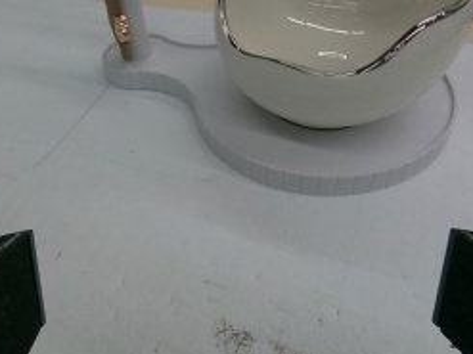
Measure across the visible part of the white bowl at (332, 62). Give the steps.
Real size ≈ 11.2 cm
Edge pixels: (226, 64), (449, 64)
Apparent size = 449 - 226 = 223 px
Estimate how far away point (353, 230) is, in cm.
22.5
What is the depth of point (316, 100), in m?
0.209
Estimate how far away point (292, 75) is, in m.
0.202
